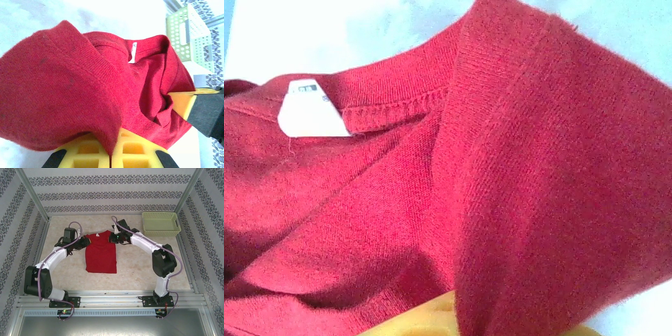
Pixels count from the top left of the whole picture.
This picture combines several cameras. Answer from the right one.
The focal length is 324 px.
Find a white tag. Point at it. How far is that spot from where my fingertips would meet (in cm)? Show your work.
Where the fingertips would meet: at (472, 307), depth ≈ 9.3 cm
White tag: at (310, 113), depth ≈ 12.4 cm
Ahead = object depth - fingertip depth = 12.4 - 9.3 = 3.1 cm
Right of the fingertips ≈ -6.3 cm
Down from the fingertips ≈ -6.4 cm
Distance = √(ahead² + right² + down²) = √(3.1² + (-6.3)² + (-6.4)²) = 9.5 cm
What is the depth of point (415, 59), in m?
0.12
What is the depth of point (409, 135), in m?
0.11
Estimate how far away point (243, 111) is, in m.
0.14
